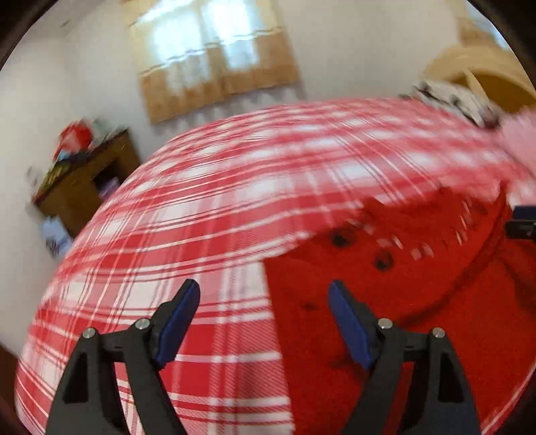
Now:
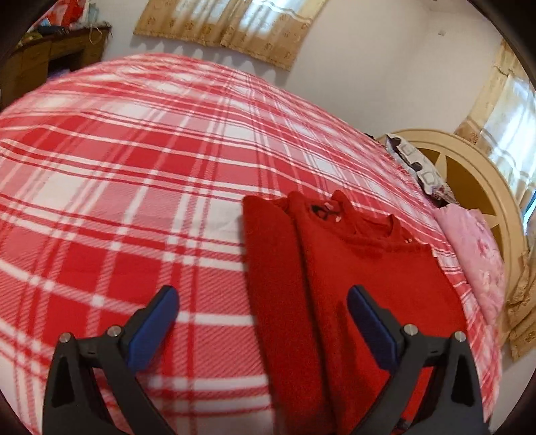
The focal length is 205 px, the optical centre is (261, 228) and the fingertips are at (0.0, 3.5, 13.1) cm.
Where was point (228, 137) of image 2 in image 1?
[254, 198]
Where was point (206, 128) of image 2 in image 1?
[235, 199]
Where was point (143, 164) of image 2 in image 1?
[194, 256]
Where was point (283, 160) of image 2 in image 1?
[307, 194]
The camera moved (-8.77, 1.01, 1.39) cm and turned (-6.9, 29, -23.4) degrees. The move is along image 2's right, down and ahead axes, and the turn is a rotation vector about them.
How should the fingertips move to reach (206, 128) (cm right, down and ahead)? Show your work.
Same point in image 1: (235, 199)
Lens distortion: too large to triangulate
Depth ≈ 25.3 cm
Right of the camera ≈ -7.7 cm
Down from the camera ≈ -13.9 cm
From the fingertips = (right, down, depth) - fingertips = (-7.7, -13.9, 25.3) - (0.0, 3.5, 13.1) = (-7.7, -17.4, 12.2) cm
Between the fingers? no
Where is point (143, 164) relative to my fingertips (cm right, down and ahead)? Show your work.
Same point in image 1: (194, 256)
Lens distortion: too large to triangulate
Depth ≈ 16.6 cm
Right of the camera ≈ -11.3 cm
Down from the camera ≈ -6.1 cm
From the fingertips = (right, down, depth) - fingertips = (-11.3, -6.1, 16.6) - (0.0, 3.5, 13.1) = (-11.3, -9.6, 3.5) cm
Between the fingers? no
